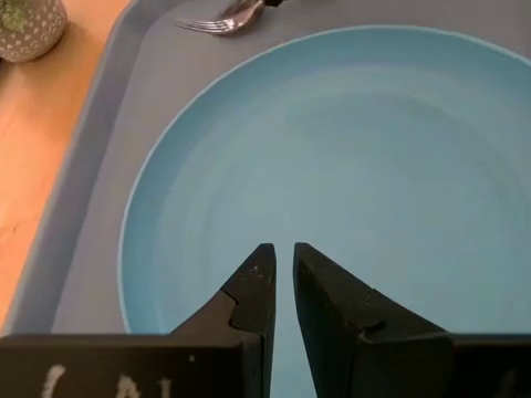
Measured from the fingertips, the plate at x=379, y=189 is 12 centimeters away.
